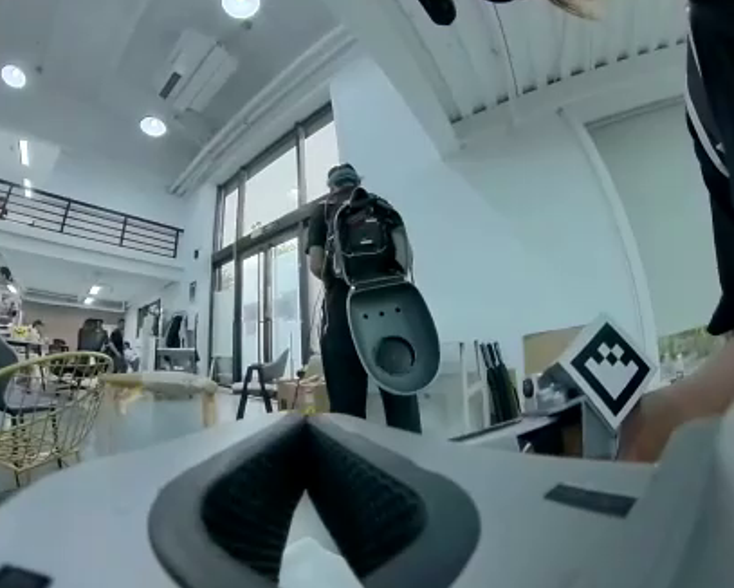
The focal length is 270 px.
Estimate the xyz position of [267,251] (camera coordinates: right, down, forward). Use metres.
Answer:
(-1.558, -0.671, 4.051)

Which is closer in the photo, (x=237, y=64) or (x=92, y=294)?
(x=237, y=64)

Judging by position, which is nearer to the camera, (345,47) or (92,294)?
(345,47)

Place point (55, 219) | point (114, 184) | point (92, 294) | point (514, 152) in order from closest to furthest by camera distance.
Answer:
1. point (514, 152)
2. point (55, 219)
3. point (114, 184)
4. point (92, 294)

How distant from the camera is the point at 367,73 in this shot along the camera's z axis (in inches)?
118.10

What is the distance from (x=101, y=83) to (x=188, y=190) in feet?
10.056

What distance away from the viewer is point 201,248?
15.694 ft

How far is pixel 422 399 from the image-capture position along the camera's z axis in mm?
2220

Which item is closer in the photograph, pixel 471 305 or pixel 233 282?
pixel 471 305

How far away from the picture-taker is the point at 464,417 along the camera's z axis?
57.84 inches

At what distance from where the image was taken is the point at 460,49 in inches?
59.25

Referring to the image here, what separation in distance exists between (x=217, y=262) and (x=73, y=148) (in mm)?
4101

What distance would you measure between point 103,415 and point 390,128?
3.290 m

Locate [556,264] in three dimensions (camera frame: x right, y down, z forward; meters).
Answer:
(1.425, -0.196, 1.914)

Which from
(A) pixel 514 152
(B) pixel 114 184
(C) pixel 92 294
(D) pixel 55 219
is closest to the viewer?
(A) pixel 514 152

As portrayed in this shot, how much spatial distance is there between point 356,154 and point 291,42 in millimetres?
2521

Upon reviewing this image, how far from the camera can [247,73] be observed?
3478 millimetres

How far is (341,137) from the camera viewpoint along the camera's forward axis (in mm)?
3118

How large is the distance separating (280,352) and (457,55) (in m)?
3.802

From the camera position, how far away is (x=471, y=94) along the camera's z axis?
1.941 metres

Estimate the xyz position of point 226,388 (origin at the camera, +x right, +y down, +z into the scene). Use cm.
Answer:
(-225.6, 162.7, 398.6)

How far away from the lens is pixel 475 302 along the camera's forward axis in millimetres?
2189

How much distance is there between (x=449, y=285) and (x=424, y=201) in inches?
32.56
